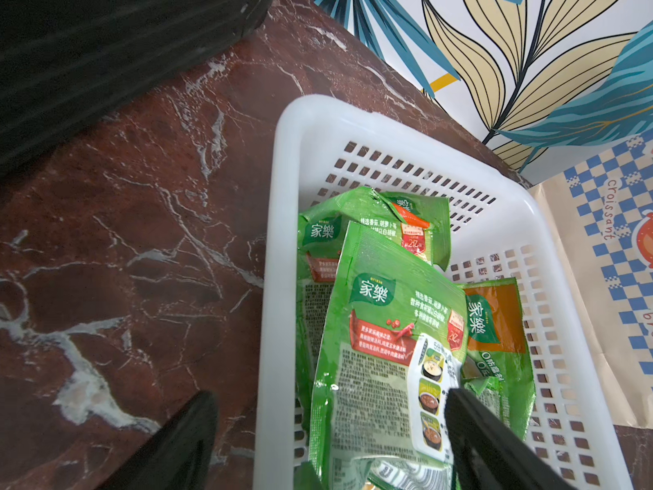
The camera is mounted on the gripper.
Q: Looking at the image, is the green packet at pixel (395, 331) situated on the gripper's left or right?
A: Right.
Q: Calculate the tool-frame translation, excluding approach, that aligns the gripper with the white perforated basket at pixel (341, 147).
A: Right: 0.7 centimetres; up: 6.0 centimetres.
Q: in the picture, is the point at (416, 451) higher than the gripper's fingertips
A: No.
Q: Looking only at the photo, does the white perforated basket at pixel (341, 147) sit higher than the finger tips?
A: Yes.
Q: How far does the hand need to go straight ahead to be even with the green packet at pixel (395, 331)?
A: 6.5 centimetres.
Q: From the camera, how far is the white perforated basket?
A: 18.1 centimetres.
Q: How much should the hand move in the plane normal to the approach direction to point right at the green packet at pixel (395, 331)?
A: Right: 3.9 centimetres; down: 3.2 centimetres.
